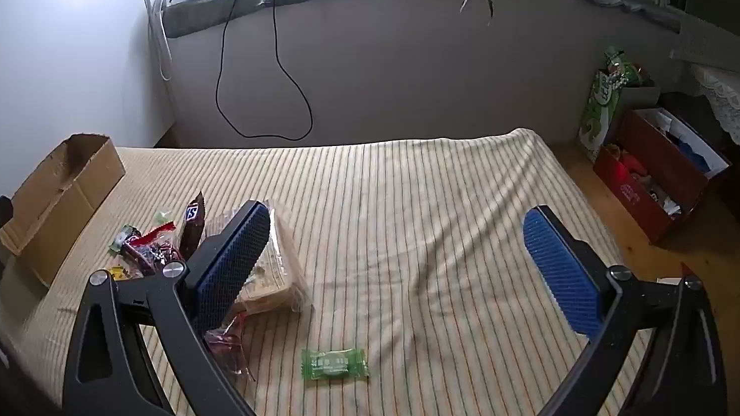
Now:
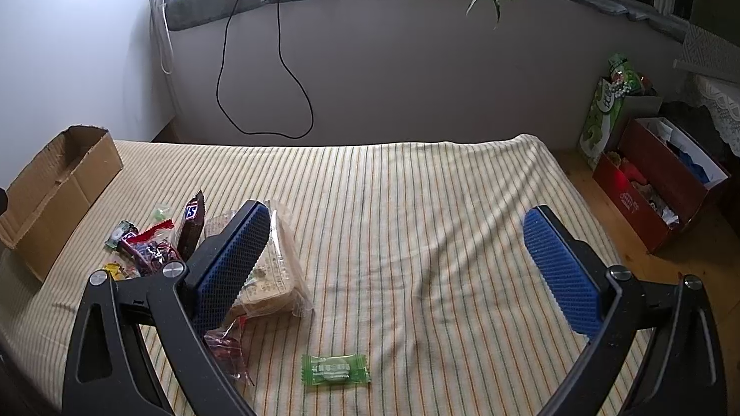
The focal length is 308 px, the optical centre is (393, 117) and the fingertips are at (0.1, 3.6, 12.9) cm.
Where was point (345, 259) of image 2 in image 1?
[343, 255]
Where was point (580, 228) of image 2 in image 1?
[580, 225]
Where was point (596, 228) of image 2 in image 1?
[596, 224]
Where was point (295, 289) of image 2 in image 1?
[294, 285]
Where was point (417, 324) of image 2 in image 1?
[414, 317]
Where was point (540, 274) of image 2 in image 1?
[537, 268]
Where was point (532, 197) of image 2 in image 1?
[528, 190]
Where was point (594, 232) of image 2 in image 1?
[594, 228]
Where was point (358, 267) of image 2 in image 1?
[356, 263]
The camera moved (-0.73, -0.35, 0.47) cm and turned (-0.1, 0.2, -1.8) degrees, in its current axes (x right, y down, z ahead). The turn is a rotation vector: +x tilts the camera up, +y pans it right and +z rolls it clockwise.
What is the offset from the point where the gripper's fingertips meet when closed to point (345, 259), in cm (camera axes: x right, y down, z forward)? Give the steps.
Same point in image 1: (343, 255)
Lens distortion: small
Without the rotation = (343, 255) rotated by (0.1, -0.2, 1.8) degrees = (338, 253)
Disparity in x = 338 - 345 = -7 px, too small to triangulate
Estimated depth ~ 25.5 cm
Right of the camera ~ -4.4 cm
Down from the camera ~ 12.8 cm
From the fingertips = (right, down, depth) - fingertips = (-4.4, 12.8, 25.5) - (0.1, 3.6, 12.9) = (-4.5, 9.2, 12.6) cm
Is that point where the fingertips would close? no
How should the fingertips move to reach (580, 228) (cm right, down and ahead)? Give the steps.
Same point in image 1: (580, 225)
Lens distortion: too large to triangulate
Estimated depth ~ 25.8 cm
Right of the camera ~ 19.1 cm
Down from the camera ~ 11.4 cm
From the fingertips = (right, down, depth) - fingertips = (19.1, 11.4, 25.8) - (0.1, 3.6, 12.9) = (19.0, 7.8, 12.9) cm
Is that point where the fingertips would close? no
